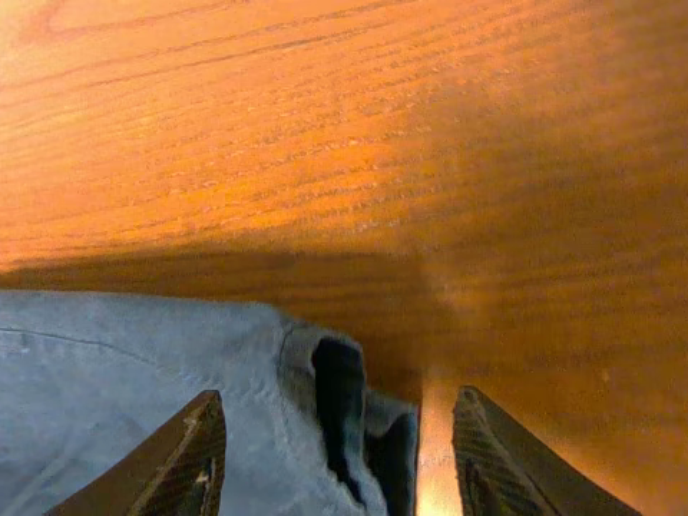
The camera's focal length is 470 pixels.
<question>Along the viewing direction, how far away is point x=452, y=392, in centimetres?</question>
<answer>14.3</answer>
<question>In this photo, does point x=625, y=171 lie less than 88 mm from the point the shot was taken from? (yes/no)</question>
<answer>no</answer>
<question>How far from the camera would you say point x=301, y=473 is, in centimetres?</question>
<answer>14.1</answer>
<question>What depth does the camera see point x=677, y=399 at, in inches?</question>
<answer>4.9</answer>
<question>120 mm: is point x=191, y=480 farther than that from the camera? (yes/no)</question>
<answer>no</answer>
